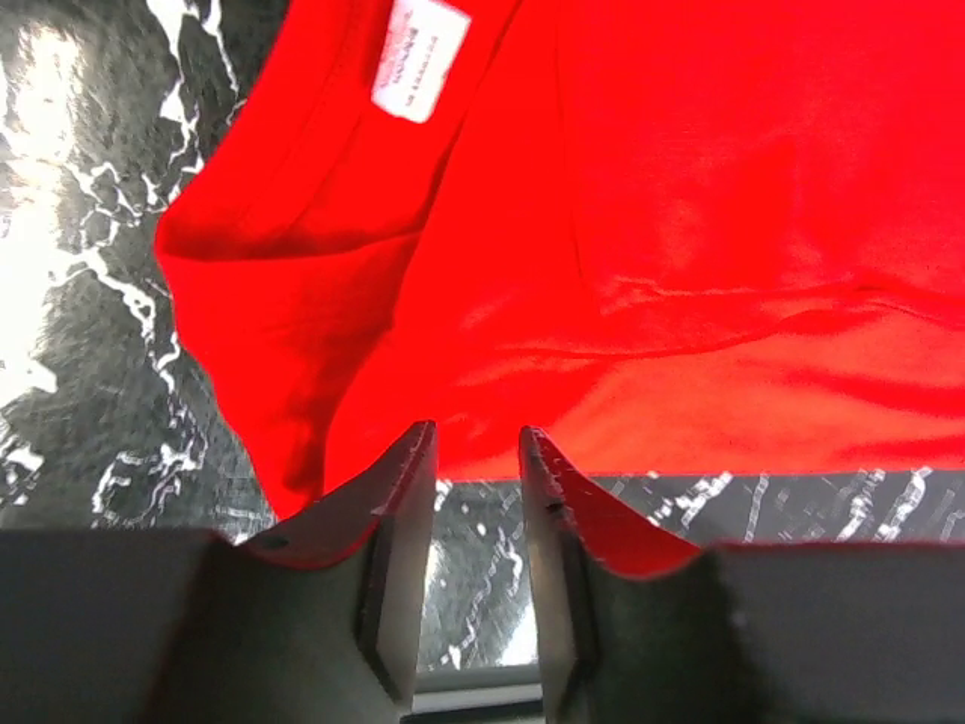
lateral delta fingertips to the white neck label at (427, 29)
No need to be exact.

Left by 1 centimeter

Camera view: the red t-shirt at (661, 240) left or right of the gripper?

Right

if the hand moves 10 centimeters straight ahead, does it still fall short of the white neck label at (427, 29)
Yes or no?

No

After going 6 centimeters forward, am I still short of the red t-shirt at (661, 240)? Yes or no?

Yes

